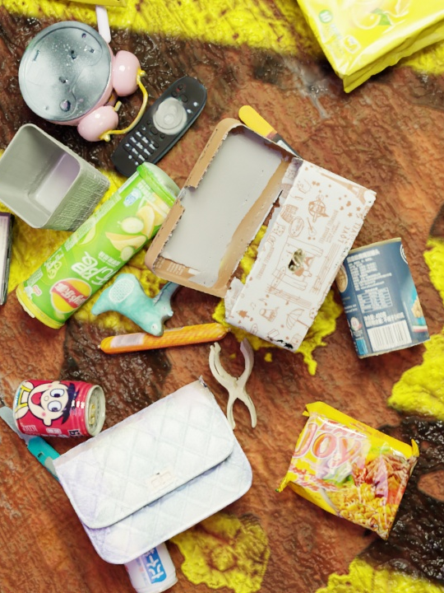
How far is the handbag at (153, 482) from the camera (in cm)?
81.8
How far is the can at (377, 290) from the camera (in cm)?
78.0
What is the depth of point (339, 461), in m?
0.78
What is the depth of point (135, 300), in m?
0.86
